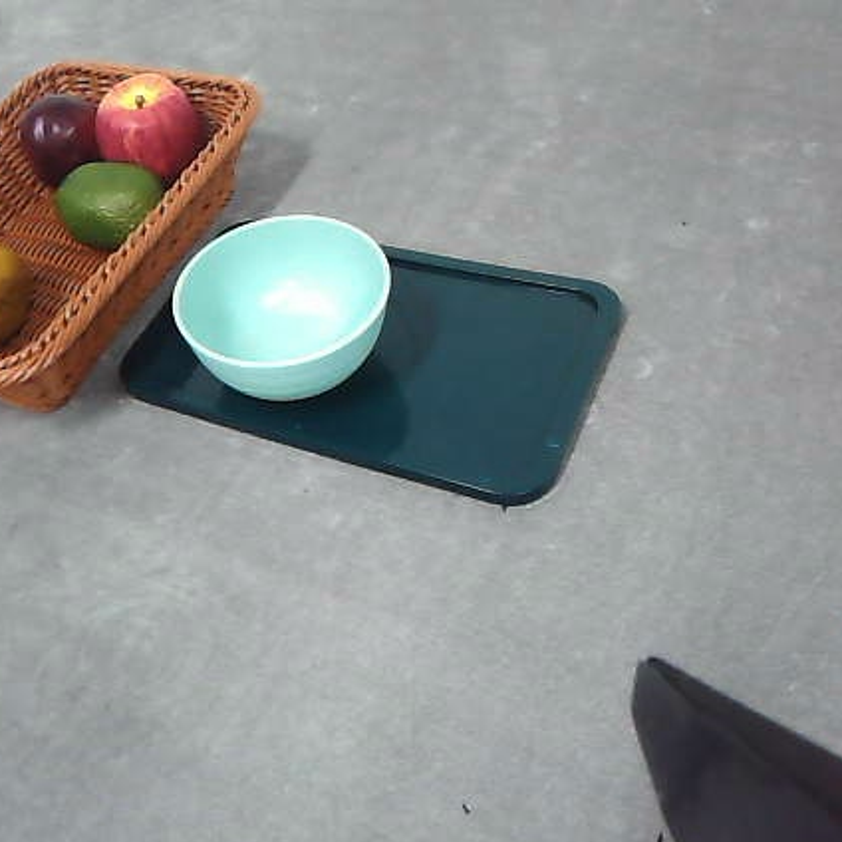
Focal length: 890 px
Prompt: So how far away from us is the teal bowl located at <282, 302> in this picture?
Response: ~21.0 in

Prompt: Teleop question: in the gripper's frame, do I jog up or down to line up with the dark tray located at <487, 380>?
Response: down

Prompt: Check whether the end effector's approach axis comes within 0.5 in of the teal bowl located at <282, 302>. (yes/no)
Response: no

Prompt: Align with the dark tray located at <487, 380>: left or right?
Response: right

